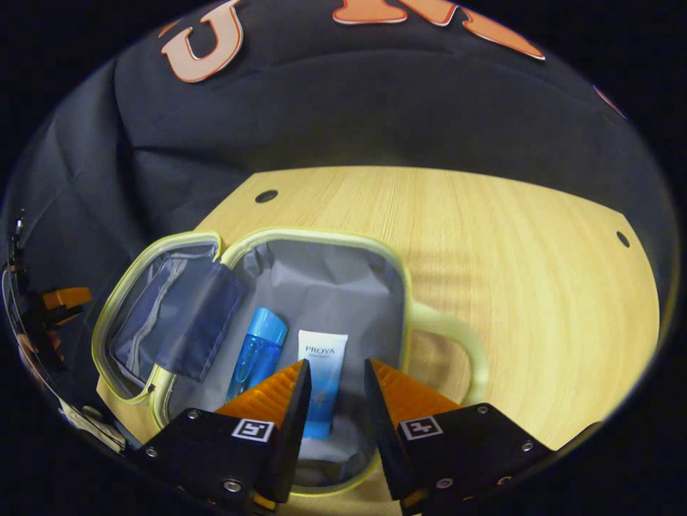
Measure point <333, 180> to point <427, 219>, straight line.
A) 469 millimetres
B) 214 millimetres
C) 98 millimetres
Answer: B) 214 millimetres
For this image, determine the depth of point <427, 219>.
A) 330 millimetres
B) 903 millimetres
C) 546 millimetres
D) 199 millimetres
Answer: A) 330 millimetres
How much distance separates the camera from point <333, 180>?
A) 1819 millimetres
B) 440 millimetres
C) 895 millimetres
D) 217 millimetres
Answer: B) 440 millimetres
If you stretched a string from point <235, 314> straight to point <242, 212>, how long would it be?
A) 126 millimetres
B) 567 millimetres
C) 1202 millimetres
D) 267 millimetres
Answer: D) 267 millimetres
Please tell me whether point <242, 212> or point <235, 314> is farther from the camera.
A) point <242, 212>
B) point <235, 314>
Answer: A) point <242, 212>
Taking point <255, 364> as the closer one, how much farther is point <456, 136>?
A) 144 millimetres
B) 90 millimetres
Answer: A) 144 millimetres
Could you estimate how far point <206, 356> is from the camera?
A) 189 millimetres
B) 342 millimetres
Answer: A) 189 millimetres
